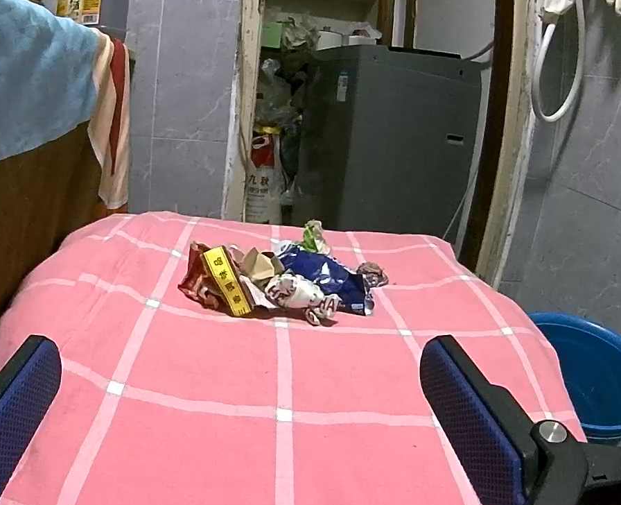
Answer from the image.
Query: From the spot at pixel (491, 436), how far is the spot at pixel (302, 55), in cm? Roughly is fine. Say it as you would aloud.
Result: one hundred eighty-one centimetres
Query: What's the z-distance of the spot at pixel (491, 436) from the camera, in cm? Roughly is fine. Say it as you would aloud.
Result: eight centimetres
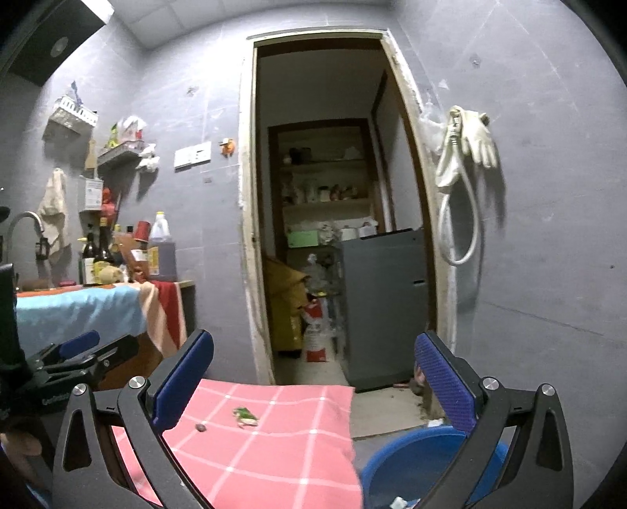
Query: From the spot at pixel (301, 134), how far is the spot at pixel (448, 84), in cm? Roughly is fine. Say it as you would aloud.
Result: one hundred seventy-one centimetres
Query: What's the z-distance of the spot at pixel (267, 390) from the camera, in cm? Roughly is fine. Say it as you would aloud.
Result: forty-eight centimetres
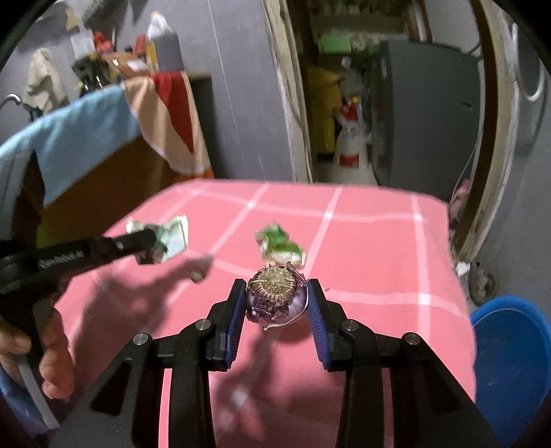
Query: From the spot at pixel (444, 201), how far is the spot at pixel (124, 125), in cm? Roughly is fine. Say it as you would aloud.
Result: one hundred thirty-two centimetres
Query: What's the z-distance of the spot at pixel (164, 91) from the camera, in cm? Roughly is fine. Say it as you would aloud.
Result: thirty-five centimetres
